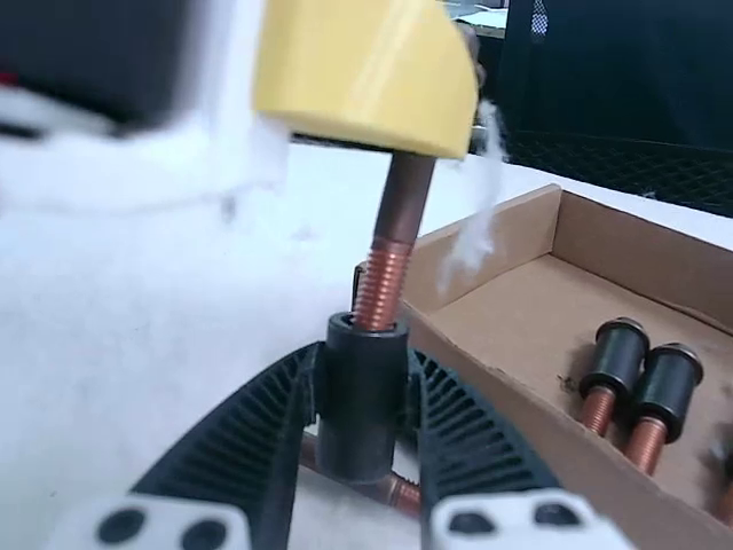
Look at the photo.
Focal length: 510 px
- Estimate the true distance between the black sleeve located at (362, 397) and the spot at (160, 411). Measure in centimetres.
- They're about 11.2 cm apart.
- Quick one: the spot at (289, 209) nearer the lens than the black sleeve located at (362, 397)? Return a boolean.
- false
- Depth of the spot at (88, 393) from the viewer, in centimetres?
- 20.2 cm, roughly.
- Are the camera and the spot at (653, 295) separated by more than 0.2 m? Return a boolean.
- true
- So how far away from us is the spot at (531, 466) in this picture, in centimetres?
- Looks like 8.7 cm.
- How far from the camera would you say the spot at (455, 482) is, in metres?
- 0.084 m, roughly.
